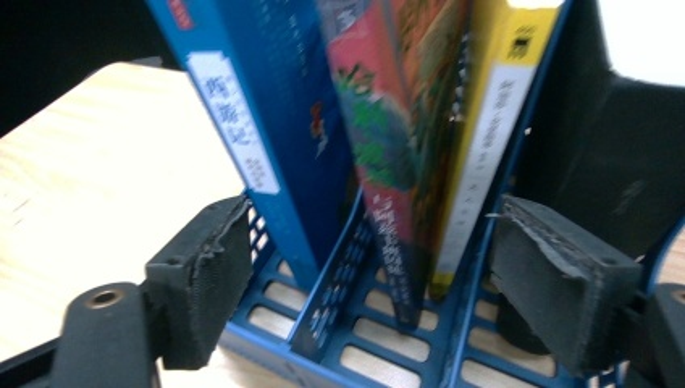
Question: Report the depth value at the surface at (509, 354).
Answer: ~24.9 cm.

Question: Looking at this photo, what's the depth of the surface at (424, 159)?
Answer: ~19.5 cm.

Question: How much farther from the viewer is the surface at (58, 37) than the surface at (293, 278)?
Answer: ~101.8 cm.

